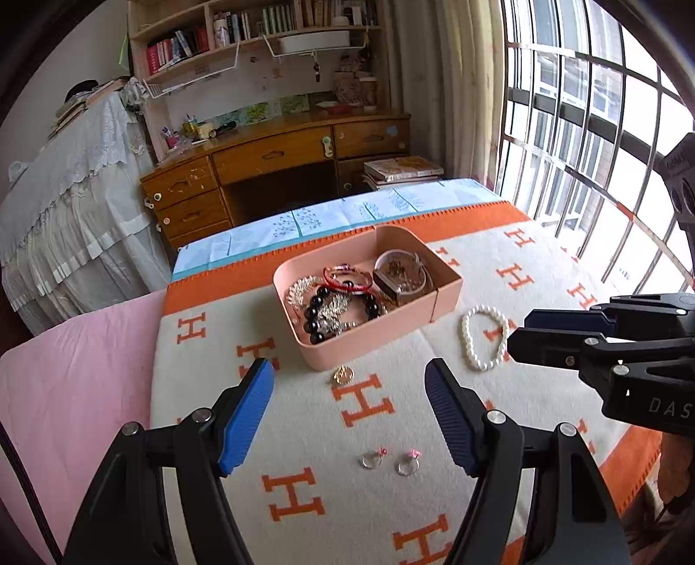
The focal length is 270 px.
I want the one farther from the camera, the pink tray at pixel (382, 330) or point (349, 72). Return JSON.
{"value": "point (349, 72)"}
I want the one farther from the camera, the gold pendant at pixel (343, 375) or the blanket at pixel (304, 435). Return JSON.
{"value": "gold pendant"}
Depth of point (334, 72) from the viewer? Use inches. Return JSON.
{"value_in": 42.6}
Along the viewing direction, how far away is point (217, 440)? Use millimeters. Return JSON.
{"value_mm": 65}
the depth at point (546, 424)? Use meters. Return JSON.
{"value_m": 0.179}
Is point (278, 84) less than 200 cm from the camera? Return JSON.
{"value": true}
